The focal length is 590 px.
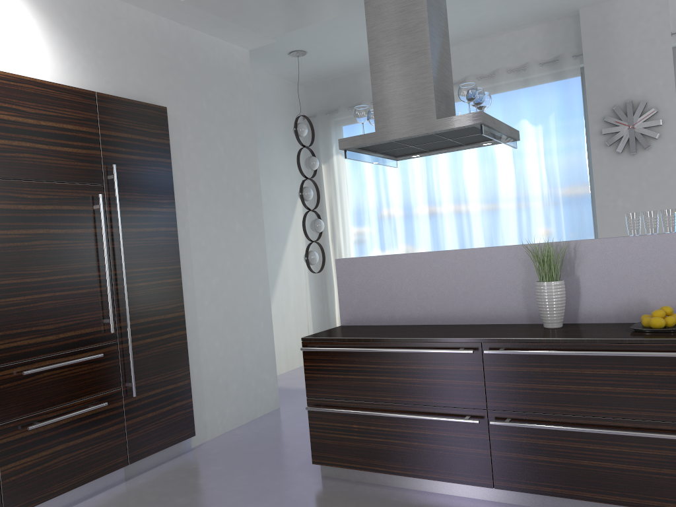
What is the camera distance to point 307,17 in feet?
15.1

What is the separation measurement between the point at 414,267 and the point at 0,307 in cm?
234

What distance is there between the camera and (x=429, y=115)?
3.59m

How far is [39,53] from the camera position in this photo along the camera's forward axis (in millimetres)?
3490

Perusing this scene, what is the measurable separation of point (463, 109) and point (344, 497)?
15.0 ft

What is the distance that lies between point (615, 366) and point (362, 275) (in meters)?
1.65

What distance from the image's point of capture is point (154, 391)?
396 cm

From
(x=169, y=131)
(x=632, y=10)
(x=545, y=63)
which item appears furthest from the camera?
(x=545, y=63)

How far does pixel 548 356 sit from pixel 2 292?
2.84m

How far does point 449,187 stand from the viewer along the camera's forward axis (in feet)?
21.4

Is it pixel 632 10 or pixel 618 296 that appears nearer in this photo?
pixel 618 296

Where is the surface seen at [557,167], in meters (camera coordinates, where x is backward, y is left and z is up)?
(-5.99, -2.25, 0.88)

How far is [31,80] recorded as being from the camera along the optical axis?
337 cm

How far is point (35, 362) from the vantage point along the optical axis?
3.27m

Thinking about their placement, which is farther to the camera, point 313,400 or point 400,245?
point 400,245

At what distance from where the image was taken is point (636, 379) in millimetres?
2597

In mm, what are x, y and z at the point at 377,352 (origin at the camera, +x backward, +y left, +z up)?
(-3250, -222, -548)

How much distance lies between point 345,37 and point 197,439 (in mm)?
4069

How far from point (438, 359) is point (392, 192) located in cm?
406

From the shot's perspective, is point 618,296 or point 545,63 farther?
point 545,63

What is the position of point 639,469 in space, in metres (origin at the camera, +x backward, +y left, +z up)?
(-2.61, -1.34, -0.96)

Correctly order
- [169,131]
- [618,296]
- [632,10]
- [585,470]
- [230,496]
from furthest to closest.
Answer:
[632,10]
[169,131]
[230,496]
[618,296]
[585,470]

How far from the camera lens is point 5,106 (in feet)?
10.6
